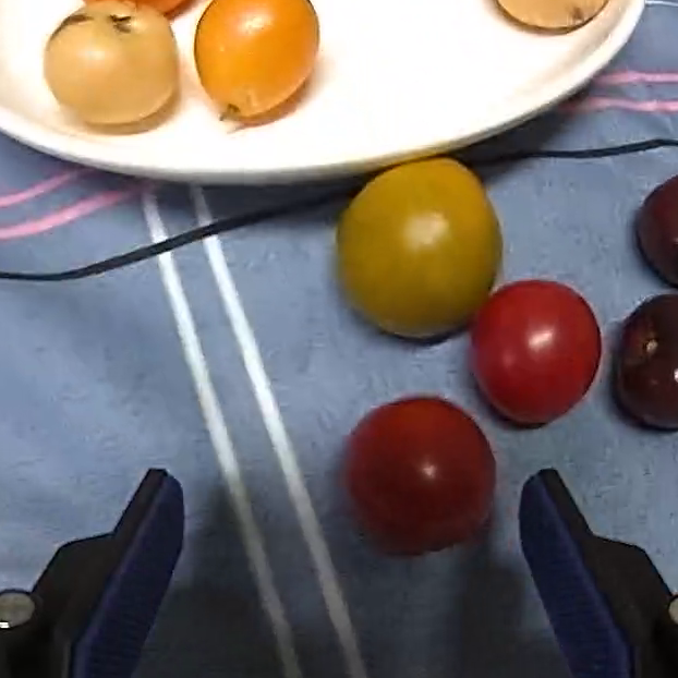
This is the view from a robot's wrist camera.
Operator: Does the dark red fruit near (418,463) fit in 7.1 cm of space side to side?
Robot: Yes.
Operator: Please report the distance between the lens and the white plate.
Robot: 19.8 cm.
